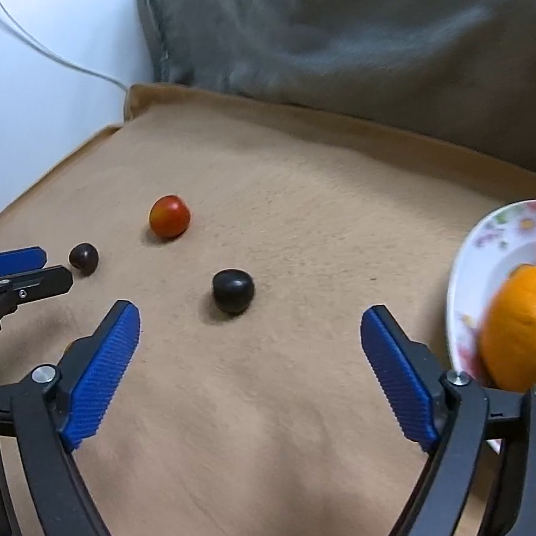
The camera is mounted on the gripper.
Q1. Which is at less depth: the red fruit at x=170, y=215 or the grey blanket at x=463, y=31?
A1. The grey blanket.

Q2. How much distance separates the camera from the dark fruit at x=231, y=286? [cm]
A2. ~19.2 centimeters.

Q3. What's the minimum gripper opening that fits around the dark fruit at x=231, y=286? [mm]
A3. ~25 millimeters.

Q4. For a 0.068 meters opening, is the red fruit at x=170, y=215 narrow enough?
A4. Yes.

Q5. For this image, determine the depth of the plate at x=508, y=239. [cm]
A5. ~16.1 centimeters.

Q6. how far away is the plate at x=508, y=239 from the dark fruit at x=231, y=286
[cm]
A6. ~17.6 centimeters.

